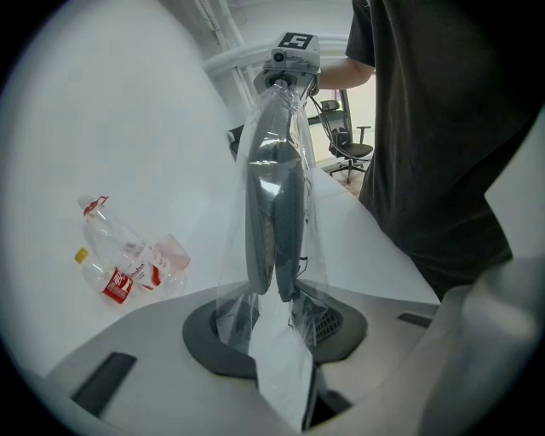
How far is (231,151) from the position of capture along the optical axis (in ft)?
4.29

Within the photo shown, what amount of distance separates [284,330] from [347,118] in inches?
103.08

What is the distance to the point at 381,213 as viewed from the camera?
0.702ft

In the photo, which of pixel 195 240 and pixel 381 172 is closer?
pixel 381 172

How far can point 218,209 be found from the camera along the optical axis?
1.864ft

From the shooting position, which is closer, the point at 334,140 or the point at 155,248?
the point at 155,248

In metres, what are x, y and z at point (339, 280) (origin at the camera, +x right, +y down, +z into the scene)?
(0.115, 0.110, 0.197)

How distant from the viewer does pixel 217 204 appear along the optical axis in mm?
619

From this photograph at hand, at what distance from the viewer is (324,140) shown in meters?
2.10

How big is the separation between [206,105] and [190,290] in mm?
1398

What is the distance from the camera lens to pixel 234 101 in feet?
5.04

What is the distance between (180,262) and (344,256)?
428 millimetres

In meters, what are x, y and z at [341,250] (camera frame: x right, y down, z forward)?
(0.136, 0.067, 0.238)

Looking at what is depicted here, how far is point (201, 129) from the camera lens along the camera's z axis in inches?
28.49

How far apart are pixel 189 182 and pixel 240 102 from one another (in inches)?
71.23

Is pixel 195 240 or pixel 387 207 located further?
pixel 195 240

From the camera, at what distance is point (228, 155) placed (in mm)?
1205
